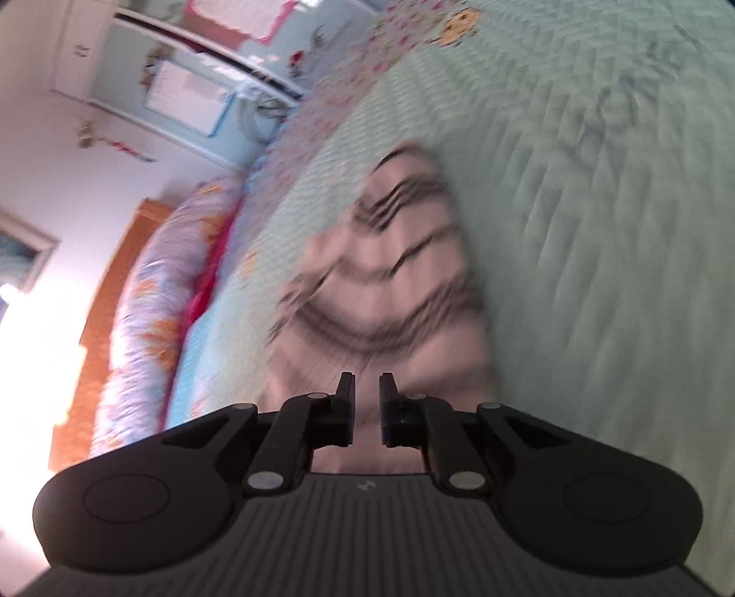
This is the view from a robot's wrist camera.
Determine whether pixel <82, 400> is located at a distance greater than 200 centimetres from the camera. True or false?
False.

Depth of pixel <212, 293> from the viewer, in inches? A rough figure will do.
Pixel <212, 293> sits about 44 inches away.

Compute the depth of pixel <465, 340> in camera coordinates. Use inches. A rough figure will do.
6 inches, roughly.

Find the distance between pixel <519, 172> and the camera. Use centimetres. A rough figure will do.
Somewhere near 17 centimetres.

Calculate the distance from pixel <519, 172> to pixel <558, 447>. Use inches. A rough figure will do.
Roughly 6 inches.

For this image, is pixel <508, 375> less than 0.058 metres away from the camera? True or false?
False.

